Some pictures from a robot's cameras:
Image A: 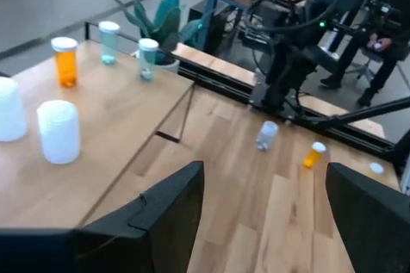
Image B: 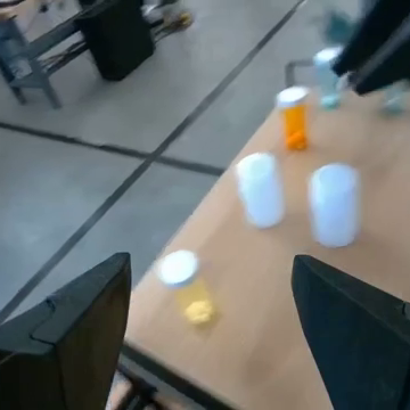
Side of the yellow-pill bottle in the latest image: right.
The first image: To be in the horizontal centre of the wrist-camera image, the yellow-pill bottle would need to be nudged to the right.
